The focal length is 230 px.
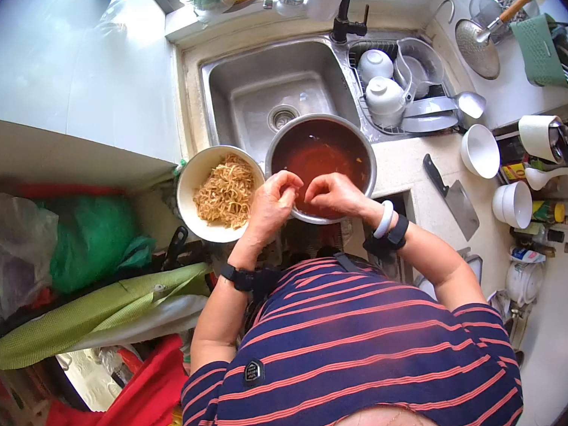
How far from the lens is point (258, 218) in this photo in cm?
36.0

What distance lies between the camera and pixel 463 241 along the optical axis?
506mm

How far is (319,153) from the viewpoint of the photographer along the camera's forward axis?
0.504 metres

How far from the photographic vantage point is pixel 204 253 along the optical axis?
25.47 inches

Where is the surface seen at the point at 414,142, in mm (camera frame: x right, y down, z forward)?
(341, -184, 513)

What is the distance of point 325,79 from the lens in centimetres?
67.5

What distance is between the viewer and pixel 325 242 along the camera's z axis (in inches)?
49.03

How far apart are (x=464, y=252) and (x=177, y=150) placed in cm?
80.0

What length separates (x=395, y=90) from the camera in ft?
1.690

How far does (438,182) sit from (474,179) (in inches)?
5.37

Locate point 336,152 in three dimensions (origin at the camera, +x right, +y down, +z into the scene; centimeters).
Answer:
(12.0, -13.8, 50.8)

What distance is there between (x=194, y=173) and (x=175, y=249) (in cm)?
20.9

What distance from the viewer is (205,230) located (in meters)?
0.495

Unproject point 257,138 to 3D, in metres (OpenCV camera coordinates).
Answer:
(-0.087, -0.250, 0.743)

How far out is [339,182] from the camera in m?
0.406

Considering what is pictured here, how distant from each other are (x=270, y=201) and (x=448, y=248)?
321 mm
